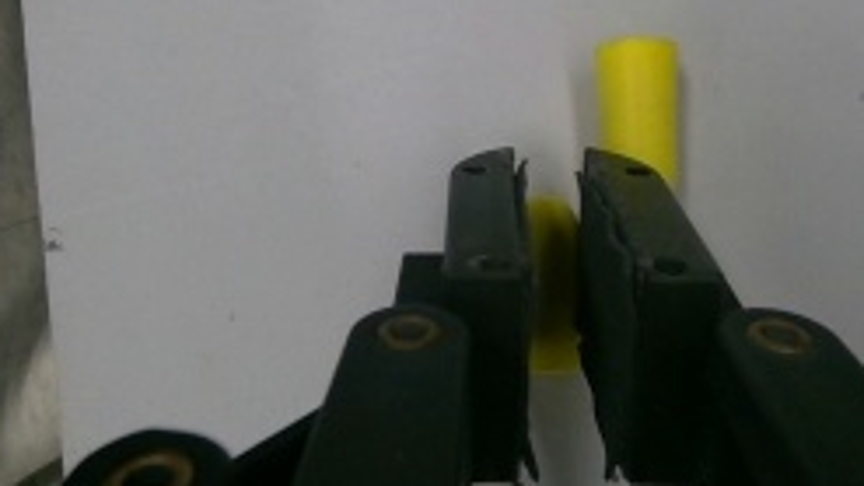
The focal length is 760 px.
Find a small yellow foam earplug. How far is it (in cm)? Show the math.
Position in the image: (634, 57)
Edges: (599, 111), (676, 111)
Size in pixels = 676 - 599 = 77 px
Physical size ~ 1.1 cm
Depth = focal length * physical size / size in pixels = 760 * 1.1 / 77 = 10.9 cm
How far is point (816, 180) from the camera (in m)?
0.117
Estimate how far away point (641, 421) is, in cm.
7.2
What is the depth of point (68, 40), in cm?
12.8
